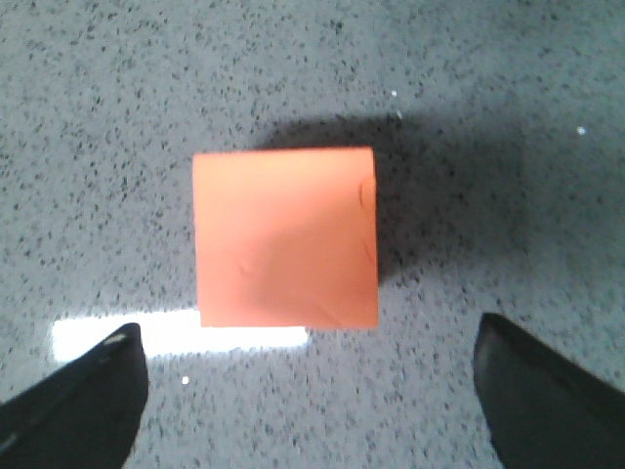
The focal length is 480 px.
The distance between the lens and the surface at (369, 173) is 161mm.
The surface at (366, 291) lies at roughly 162mm from the camera.
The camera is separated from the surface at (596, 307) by 216mm.
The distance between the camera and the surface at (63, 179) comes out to 231mm.
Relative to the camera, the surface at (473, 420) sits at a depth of 222mm.
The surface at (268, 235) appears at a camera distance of 163mm.
